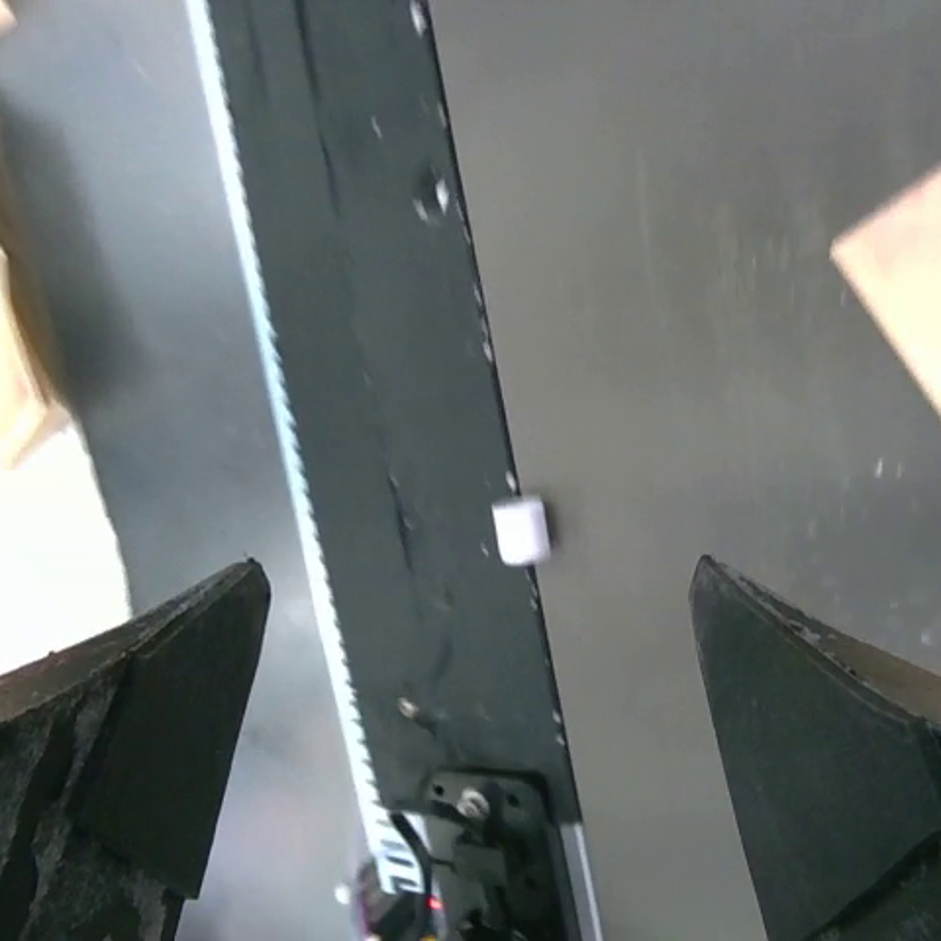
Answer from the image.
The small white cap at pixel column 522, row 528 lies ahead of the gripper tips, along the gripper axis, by 99 millimeters.
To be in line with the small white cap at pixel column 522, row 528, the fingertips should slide 14 millimeters right.
